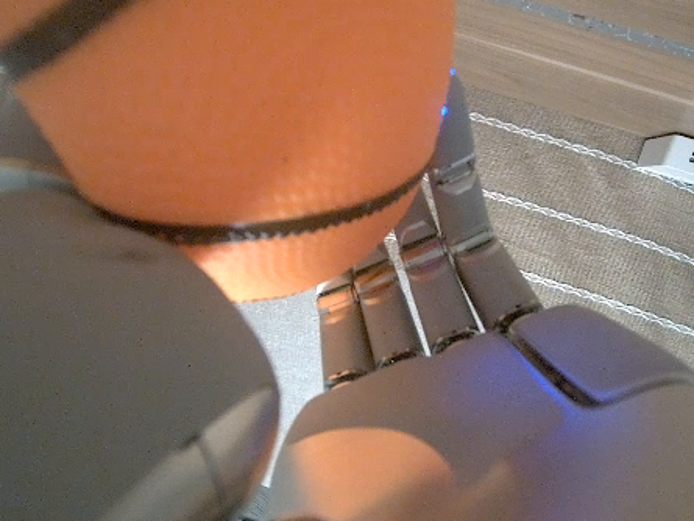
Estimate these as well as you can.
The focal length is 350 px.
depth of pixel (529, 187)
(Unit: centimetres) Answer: 54.7 cm
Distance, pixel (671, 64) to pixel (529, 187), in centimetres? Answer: 25.4 cm
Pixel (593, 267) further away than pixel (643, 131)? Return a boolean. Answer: True
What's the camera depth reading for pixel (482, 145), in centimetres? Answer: 55.5 cm
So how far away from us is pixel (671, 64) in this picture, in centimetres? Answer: 30.1 cm
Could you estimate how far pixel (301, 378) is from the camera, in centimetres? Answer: 69.5 cm
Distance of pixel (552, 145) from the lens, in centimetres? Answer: 53.2 cm
